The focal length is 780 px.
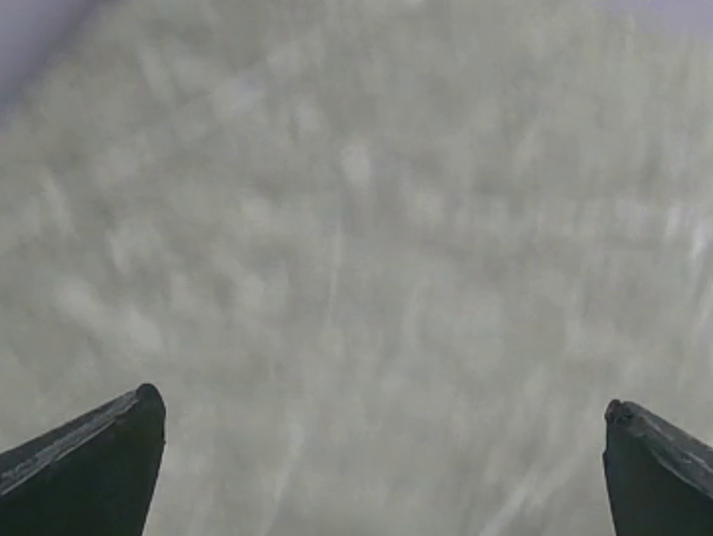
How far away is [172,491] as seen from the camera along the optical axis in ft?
0.907

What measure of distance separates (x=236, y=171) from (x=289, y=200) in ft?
0.096

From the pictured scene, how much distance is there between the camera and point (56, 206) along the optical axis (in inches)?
13.53

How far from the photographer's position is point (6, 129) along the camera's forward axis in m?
0.366

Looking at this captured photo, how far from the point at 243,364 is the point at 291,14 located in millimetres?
212

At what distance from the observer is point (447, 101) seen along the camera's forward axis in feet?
1.314

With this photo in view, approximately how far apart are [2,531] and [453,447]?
0.219 m

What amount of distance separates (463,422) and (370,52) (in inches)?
8.34

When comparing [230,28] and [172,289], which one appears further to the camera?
[230,28]

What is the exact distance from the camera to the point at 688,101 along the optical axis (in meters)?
0.419

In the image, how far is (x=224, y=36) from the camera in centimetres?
41.3

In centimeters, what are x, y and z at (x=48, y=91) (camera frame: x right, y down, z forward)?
(-14.5, -8.2, 38.1)

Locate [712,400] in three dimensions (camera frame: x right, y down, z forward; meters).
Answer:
(0.151, 0.056, 0.314)

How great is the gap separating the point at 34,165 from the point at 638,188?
283mm

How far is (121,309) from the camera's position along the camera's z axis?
31.8cm

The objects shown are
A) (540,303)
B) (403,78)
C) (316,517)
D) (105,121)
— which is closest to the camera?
(316,517)

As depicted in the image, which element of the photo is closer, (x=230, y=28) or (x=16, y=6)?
(x=16, y=6)

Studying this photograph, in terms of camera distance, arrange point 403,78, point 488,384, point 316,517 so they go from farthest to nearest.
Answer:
point 403,78
point 488,384
point 316,517

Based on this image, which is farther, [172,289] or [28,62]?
[28,62]

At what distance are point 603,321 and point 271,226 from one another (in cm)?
15.2

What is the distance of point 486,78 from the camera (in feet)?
1.358

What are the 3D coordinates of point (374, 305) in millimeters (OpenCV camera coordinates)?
(8, 16, 328)

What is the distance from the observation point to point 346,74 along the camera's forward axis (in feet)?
1.330
